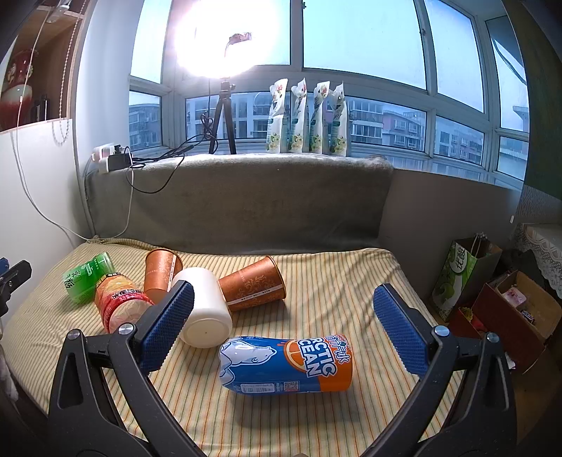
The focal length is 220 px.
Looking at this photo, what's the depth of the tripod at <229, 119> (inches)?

about 19.4 inches

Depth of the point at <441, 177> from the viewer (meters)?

about 0.438 meters

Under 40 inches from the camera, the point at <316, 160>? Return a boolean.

true

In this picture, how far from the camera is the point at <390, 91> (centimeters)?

about 98.9 centimeters

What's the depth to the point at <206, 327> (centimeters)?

about 21.3 centimeters

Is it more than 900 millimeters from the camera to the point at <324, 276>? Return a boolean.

false

